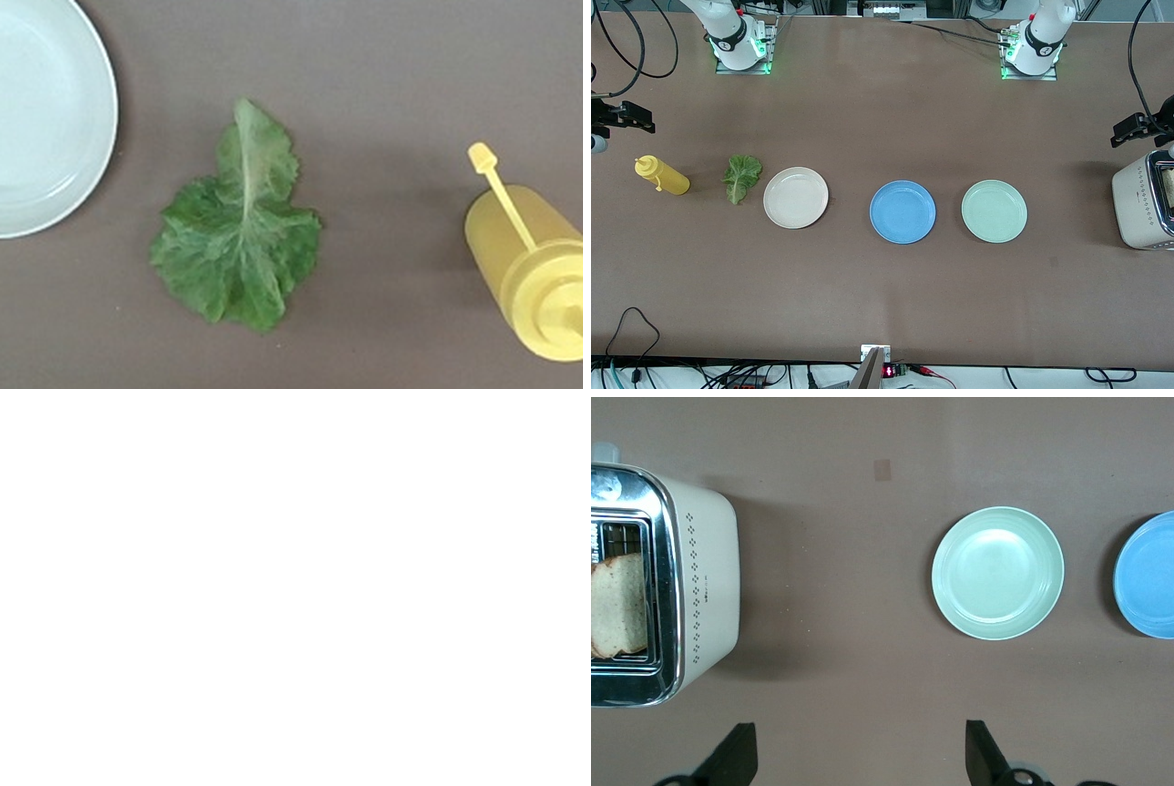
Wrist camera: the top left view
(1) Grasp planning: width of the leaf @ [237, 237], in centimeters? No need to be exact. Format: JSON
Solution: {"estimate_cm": 11}
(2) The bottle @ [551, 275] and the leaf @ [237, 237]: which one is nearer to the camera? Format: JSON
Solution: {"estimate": "bottle"}
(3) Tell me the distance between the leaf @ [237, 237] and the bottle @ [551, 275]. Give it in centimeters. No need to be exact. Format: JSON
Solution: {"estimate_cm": 24}
